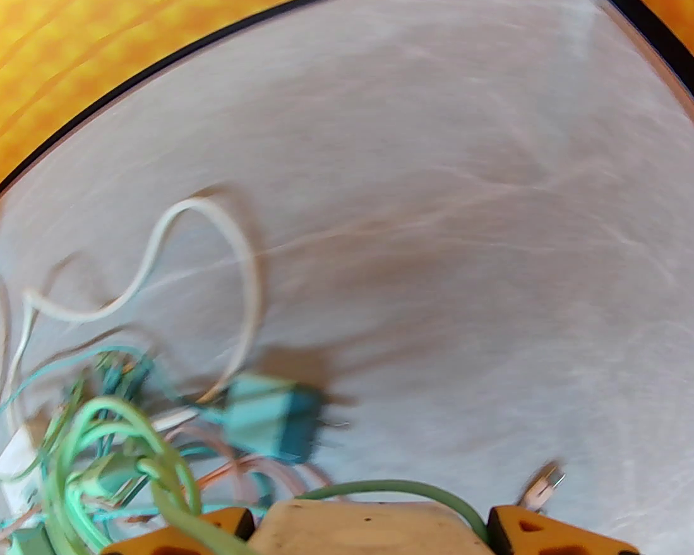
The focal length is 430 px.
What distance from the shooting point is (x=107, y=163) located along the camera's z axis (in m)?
0.33

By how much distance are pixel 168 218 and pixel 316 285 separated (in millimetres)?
130

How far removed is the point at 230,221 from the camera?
0.27 metres

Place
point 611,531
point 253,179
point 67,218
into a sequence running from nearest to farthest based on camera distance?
point 611,531, point 253,179, point 67,218

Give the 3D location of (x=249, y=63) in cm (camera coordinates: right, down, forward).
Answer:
(-8.5, -18.6, 32.3)

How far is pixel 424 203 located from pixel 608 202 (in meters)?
0.11

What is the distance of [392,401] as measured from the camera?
21.1cm

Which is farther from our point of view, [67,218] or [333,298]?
[67,218]

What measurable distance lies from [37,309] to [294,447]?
279mm

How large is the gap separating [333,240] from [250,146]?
0.10 m

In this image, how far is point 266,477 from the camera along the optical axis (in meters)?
0.21

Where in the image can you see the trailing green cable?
(203, 533)

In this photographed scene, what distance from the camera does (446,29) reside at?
28.6cm

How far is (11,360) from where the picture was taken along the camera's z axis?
0.967 ft

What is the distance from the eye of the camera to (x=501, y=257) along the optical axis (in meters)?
0.22

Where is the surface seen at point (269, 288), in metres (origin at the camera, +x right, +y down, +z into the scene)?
(-0.045, 0.006, 0.247)

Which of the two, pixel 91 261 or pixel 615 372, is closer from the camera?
pixel 615 372

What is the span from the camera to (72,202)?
0.33 meters
